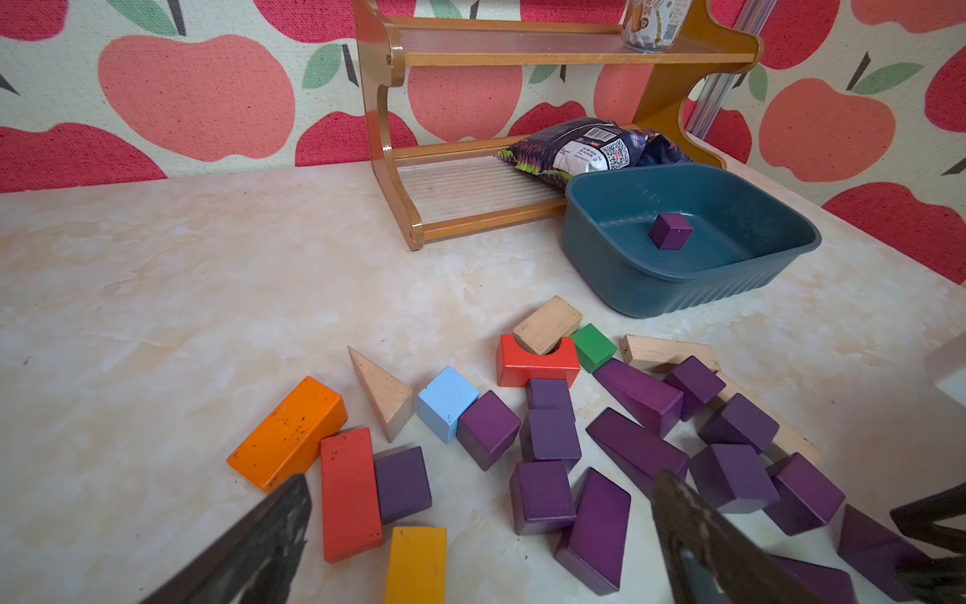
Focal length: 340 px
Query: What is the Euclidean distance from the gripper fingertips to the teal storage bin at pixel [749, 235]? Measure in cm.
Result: approx. 43.4 cm
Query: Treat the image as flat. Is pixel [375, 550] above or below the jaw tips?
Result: below
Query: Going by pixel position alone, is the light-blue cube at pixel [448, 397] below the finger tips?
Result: no
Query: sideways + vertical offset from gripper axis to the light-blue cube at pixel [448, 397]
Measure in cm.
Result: left by 1.9 cm and down by 6.7 cm
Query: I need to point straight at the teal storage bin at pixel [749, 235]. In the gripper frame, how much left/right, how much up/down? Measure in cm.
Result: right by 30.7 cm and down by 2.8 cm
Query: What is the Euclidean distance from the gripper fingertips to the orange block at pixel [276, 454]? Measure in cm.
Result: approx. 14.8 cm
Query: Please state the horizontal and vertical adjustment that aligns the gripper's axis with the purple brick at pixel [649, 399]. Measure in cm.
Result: right by 12.5 cm and down by 8.6 cm
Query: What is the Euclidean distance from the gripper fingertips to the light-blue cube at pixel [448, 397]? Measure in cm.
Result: approx. 12.7 cm
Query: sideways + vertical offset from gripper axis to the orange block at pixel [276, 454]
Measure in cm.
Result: left by 11.1 cm and down by 7.1 cm
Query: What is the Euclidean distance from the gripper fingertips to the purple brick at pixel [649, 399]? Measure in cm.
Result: approx. 19.7 cm
